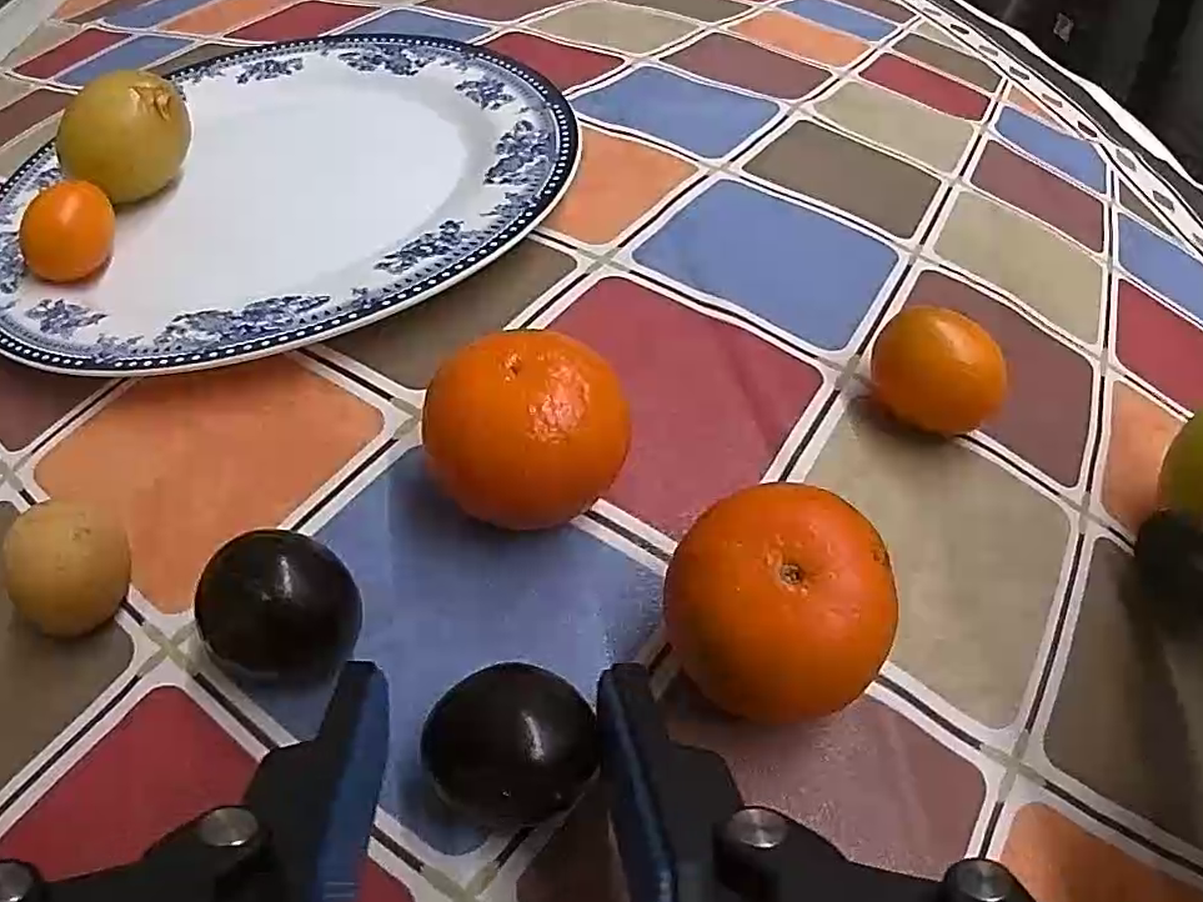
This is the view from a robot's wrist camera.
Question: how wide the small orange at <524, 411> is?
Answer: roughly 3.8 cm

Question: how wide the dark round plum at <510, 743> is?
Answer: roughly 2.6 cm

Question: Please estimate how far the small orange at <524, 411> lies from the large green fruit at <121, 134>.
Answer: roughly 17.8 cm

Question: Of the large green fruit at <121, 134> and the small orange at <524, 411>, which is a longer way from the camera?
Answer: the large green fruit

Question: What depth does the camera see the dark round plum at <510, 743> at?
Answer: roughly 10.7 cm

